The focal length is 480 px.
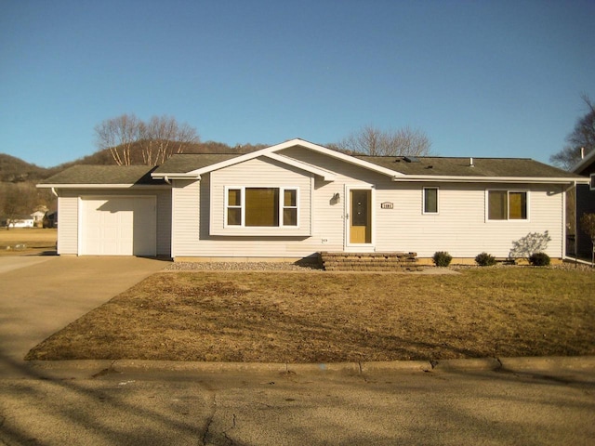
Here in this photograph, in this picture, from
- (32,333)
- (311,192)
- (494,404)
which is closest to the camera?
(494,404)

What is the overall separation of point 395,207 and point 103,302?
32.0ft

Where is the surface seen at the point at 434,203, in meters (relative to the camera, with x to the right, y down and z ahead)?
(4.51, -0.63, 15.92)

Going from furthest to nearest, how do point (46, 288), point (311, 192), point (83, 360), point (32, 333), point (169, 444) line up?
point (311, 192), point (46, 288), point (32, 333), point (83, 360), point (169, 444)

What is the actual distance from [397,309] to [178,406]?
492 centimetres

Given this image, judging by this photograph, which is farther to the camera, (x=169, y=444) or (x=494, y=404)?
(x=494, y=404)

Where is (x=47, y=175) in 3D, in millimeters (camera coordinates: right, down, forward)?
(-37012, -7099, 71812)

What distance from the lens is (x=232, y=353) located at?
597 cm

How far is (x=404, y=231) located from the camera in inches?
619

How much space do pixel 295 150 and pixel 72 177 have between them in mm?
7907

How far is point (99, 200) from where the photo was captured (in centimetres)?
1678

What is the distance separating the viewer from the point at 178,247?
15.2 metres

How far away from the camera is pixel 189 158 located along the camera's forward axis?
56.2ft

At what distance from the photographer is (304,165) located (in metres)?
14.8

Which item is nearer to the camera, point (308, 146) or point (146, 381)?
point (146, 381)

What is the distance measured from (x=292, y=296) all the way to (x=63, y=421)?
5.82m

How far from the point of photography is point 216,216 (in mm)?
14742

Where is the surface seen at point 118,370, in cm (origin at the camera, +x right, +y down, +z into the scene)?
(-203, 167, 549)

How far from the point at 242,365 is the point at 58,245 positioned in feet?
44.2

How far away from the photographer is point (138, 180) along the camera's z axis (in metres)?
16.8

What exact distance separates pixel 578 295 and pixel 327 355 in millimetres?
6916

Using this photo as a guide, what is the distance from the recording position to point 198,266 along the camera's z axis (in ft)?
47.0

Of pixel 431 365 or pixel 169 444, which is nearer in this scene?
pixel 169 444
